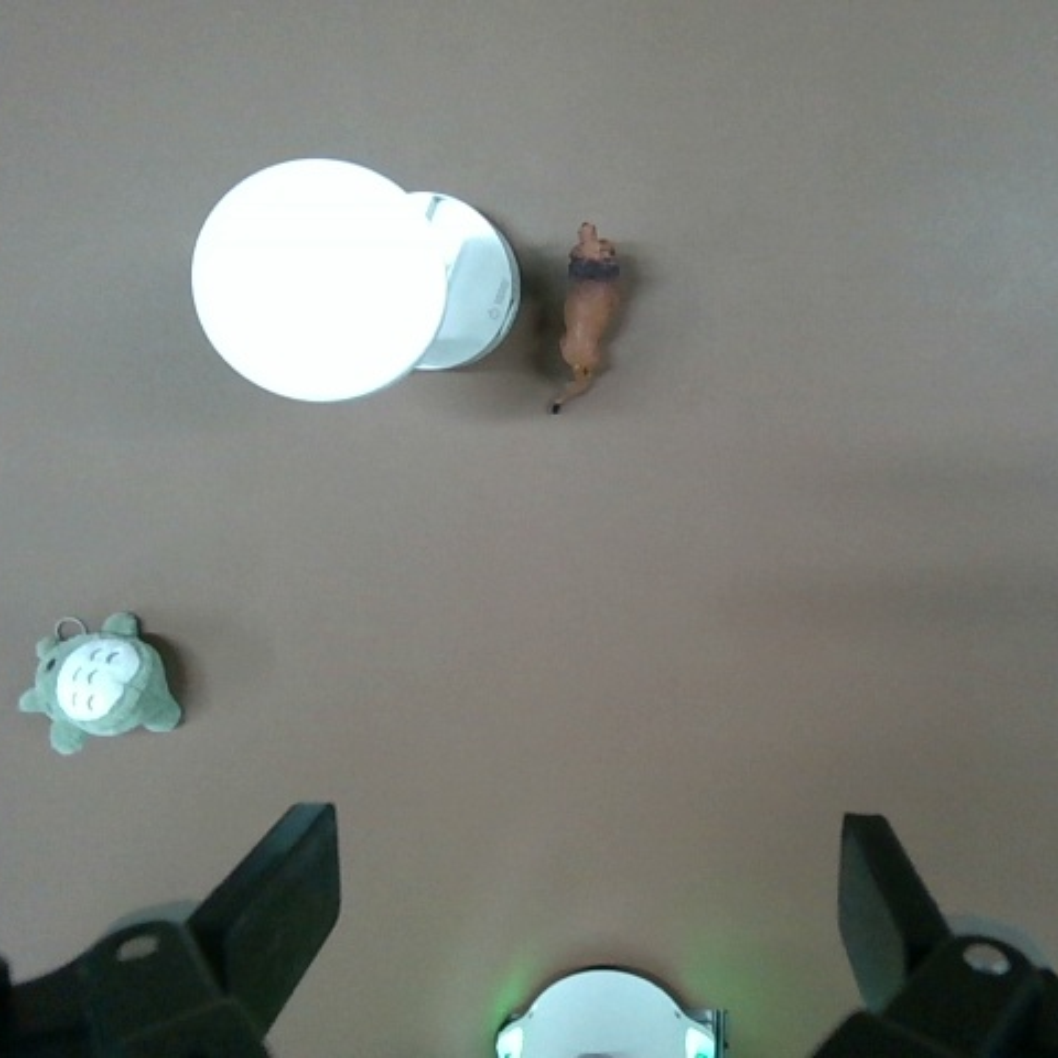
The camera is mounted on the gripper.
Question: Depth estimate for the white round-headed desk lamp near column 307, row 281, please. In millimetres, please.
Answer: Roughly 396 mm.

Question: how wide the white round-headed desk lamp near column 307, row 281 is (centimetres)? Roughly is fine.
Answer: Probably around 11 cm.

